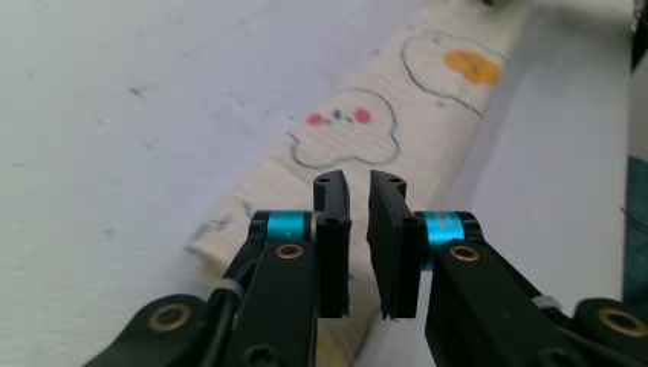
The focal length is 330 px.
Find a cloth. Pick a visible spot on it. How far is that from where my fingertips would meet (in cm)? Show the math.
Where the fingertips would meet: at (352, 205), depth ≈ 11.4 cm
Cloth: at (395, 124), depth ≈ 16.3 cm
Forward = object depth - fingertip depth = 16.3 - 11.4 = 4.9 cm
Right of the fingertips ≈ 2.5 cm
Down from the fingertips ≈ -3.6 cm
Total distance = √(forward² + right² + down²) = √(4.9² + 2.5² + (-3.6)²) = 6.6 cm
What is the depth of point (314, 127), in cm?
15.3
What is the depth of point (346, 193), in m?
0.092
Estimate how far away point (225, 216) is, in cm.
11.0
